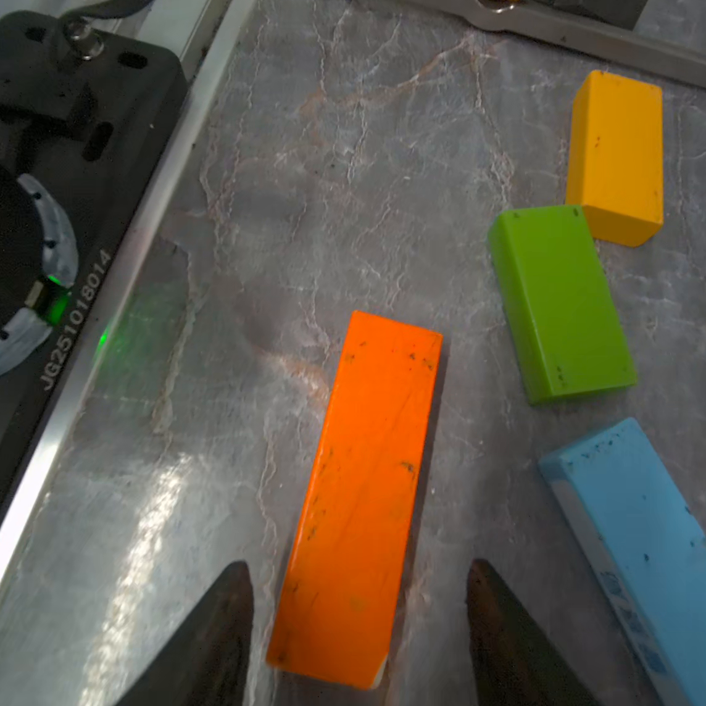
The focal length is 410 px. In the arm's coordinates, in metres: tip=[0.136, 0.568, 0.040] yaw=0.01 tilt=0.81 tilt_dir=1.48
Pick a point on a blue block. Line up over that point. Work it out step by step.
Blue block: at (675, 577)
Where the gripper would land: (357, 588)
Error right in the picture ~ 0.086 m
Error up in the picture ~ 0.001 m
Picture right, in the arm's axes = (cos(yaw), sin(yaw)) = (cos(0.01), sin(0.01)) = (1.000, 0.010)
Picture up, in the arm's axes = (-sin(yaw), cos(yaw)) = (-0.010, 1.000)
Move = error right * picture right + error up * picture up = 0.086 * (1.000, 0.010) + 0.001 * (-0.010, 1.000) = (0.086, 0.002) m
New position = tip + move = (0.136, 0.568) + (0.086, 0.002) = (0.222, 0.570) m
Length of the move = sqrt(0.086**2 + 0.002**2) = 0.086 m
Already lined up (within 0.02 m)? 0.086 >= 0.02, so no
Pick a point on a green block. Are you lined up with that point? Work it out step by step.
Green block: at (560, 300)
Where the gripper would land: (357, 588)
Error right in the picture ~ 0.064 m
Error up in the picture ~ 0.076 m
Picture right, in the arm's axes = (cos(yaw), sin(yaw)) = (cos(0.01), sin(0.01)) = (1.000, 0.010)
Picture up, in the arm's axes = (-sin(yaw), cos(yaw)) = (-0.010, 1.000)
Move = error right * picture right + error up * picture up = 0.064 * (1.000, 0.010) + 0.076 * (-0.010, 1.000) = (0.063, 0.077) m
New position = tip + move = (0.136, 0.568) + (0.063, 0.077) = (0.199, 0.645) m
Length of the move = sqrt(0.063**2 + 0.077**2) = 0.099 m
Lined up (within 0.02 m)? 0.099 >= 0.02, so no
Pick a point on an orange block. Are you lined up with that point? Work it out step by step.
Orange block: at (373, 488)
Where the gripper would land: (357, 588)
Error right in the picture ~ 0.004 m
Error up in the picture ~ 0.023 m
Picture right, in the arm's axes = (cos(yaw), sin(yaw)) = (cos(0.01), sin(0.01)) = (1.000, 0.010)
Picture up, in the arm's axes = (-sin(yaw), cos(yaw)) = (-0.010, 1.000)
Move = error right * picture right + error up * picture up = 0.004 * (1.000, 0.010) + 0.023 * (-0.010, 1.000) = (0.004, 0.023) m
New position = tip + move = (0.136, 0.568) + (0.004, 0.023) = (0.140, 0.591) m
Length of the move = sqrt(0.004**2 + 0.023**2) = 0.023 m
Lined up (within 0.02 m)? 0.023 >= 0.02, so no
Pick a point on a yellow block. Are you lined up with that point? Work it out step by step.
Yellow block: at (616, 149)
Where the gripper would land: (357, 588)
Error right in the picture ~ 0.093 m
Error up in the picture ~ 0.134 m
Picture right, in the arm's axes = (cos(yaw), sin(yaw)) = (cos(0.01), sin(0.01)) = (1.000, 0.010)
Picture up, in the arm's axes = (-sin(yaw), cos(yaw)) = (-0.010, 1.000)
Move = error right * picture right + error up * picture up = 0.093 * (1.000, 0.010) + 0.134 * (-0.010, 1.000) = (0.092, 0.135) m
New position = tip + move = (0.136, 0.568) + (0.092, 0.135) = (0.228, 0.703) m
Length of the move = sqrt(0.092**2 + 0.135**2) = 0.163 m
Lined up (within 0.02 m)? 0.163 >= 0.02, so no
